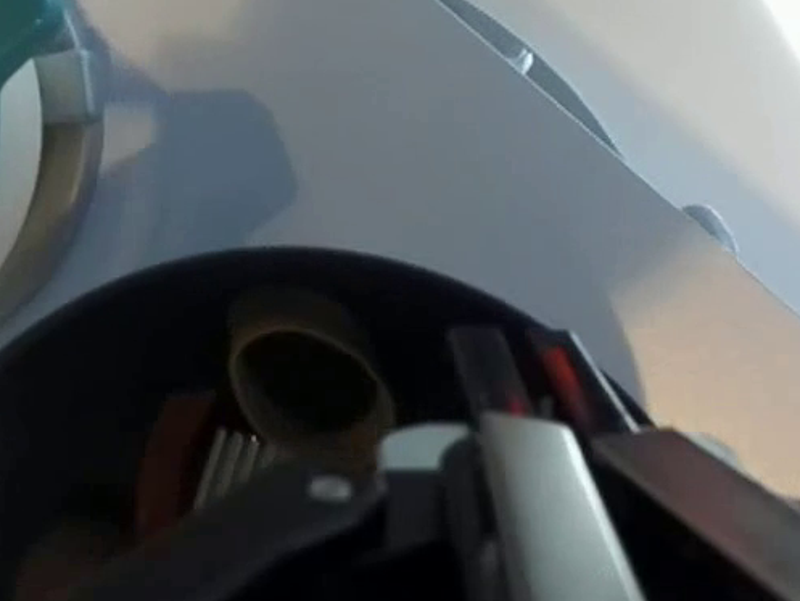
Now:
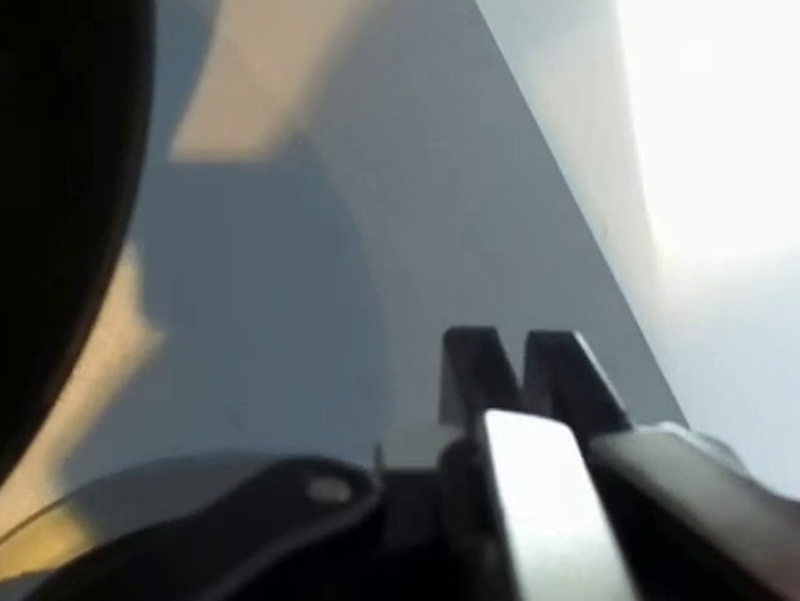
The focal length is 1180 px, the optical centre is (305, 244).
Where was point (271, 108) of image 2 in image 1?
hidden
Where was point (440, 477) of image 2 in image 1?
on the gripper
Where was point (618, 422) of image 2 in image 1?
on the gripper
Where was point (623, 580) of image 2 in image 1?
on the gripper
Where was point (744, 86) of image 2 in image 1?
out of view
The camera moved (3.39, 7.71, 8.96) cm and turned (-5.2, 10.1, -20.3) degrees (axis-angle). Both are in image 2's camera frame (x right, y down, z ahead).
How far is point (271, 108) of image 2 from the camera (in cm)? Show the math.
In image 1: hidden, so can't triangulate
Depth ≈ 22.2 cm
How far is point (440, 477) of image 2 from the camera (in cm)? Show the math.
In image 1: it moves with the camera, so can't triangulate
Depth ≈ 13.0 cm
